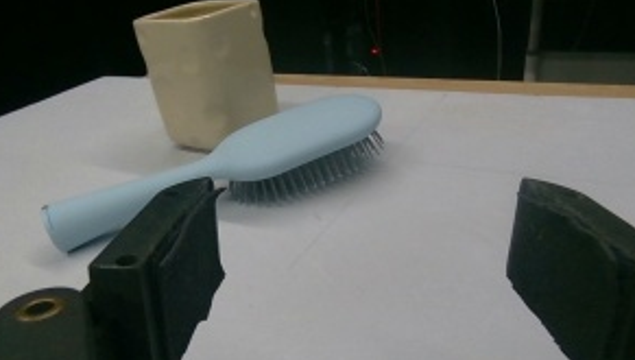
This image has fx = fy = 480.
> Estimate the distance from the camera to the spot at pixel (321, 245).
260 millimetres
> Is the spot at pixel (5, 332) nearer the camera than the spot at pixel (1, 271) is?
yes
> how much further is the spot at pixel (81, 25) than the spot at pixel (616, 103) from the cam
764 millimetres
> Find out if the spot at pixel (49, 112) is farther than 300 millimetres from the camera
yes
